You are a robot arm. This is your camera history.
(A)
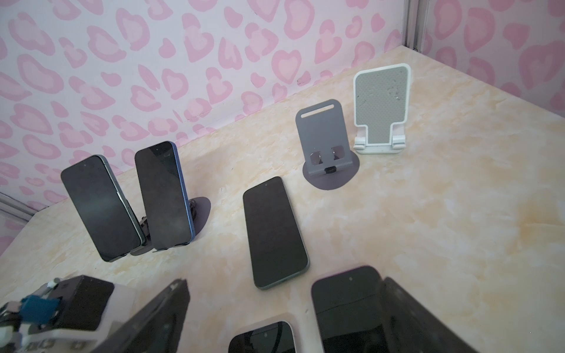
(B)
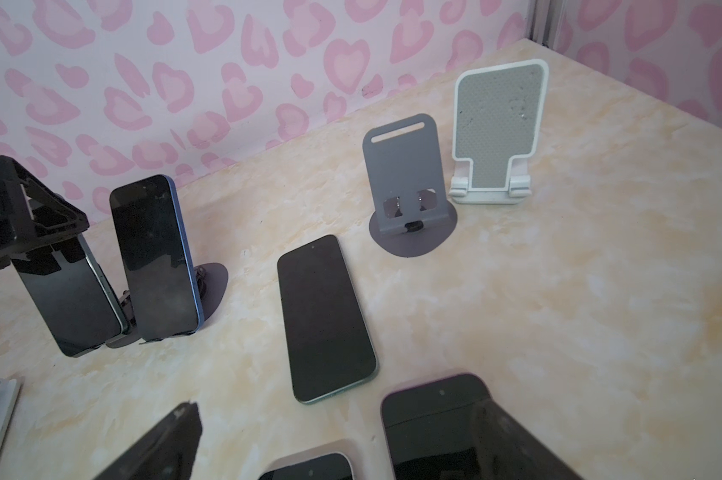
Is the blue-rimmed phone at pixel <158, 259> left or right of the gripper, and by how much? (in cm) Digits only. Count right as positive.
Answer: -16.8
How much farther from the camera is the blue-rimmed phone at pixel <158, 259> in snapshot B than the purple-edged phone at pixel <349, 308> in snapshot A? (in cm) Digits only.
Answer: 9.3
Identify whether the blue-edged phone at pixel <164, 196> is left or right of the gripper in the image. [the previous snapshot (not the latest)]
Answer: left
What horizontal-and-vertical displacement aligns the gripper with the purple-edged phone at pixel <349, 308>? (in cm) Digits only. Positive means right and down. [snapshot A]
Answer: [6.5, 9.8]
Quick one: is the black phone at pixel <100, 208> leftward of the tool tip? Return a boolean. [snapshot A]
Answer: True
